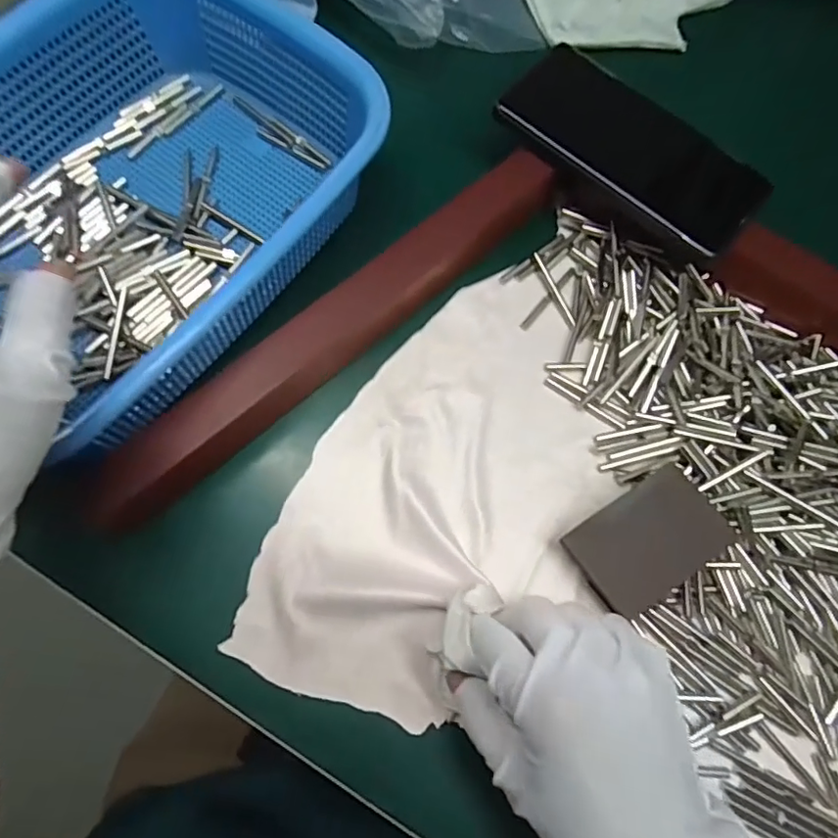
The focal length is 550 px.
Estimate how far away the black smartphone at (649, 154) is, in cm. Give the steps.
Edges: (512, 86), (737, 236)
Physical size across the view ≈ 15.3 cm
Size in pixels = √((737 − 512)² + (236 − 86)²) = 270 px
Distance = focal length × physical size ÷ size in pixels = 550 × 15.3 ÷ 270 = 31.2 cm
